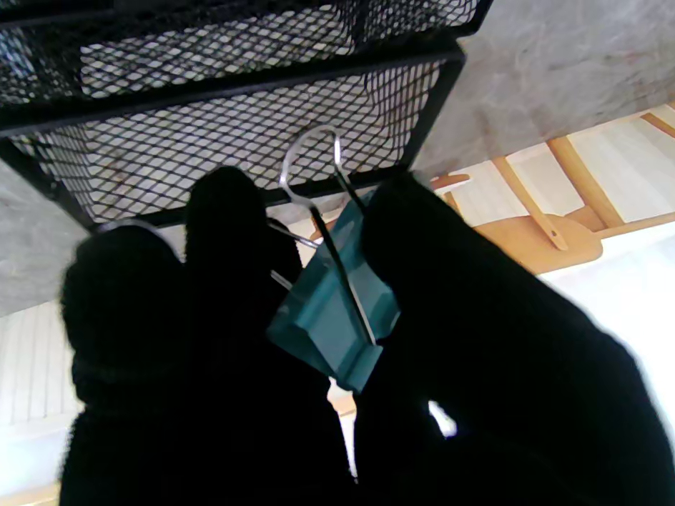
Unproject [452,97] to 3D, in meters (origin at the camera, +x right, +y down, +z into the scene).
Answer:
(0.076, -0.103, 0.265)

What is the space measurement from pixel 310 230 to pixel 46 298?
0.871 ft

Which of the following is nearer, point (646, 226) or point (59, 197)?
point (59, 197)

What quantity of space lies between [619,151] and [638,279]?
13.0cm

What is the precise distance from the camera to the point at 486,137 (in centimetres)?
32.8

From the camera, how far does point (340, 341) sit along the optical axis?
0.102 m

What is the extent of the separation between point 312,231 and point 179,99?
28.8cm

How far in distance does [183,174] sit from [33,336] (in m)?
0.248

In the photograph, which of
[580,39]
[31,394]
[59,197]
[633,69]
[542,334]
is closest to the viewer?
[542,334]

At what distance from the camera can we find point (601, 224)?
1.051ft

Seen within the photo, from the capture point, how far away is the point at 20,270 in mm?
299

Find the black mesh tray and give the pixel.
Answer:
[208,149]

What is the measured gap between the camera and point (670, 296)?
11.20 inches

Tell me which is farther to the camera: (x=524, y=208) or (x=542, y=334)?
(x=524, y=208)

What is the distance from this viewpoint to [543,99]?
0.302 metres

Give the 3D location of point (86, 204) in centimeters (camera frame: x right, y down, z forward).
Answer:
(-7.4, -1.4, 11.0)

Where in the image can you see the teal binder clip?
[329,316]

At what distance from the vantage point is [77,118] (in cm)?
7.3

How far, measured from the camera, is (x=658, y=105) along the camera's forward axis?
1.216 ft
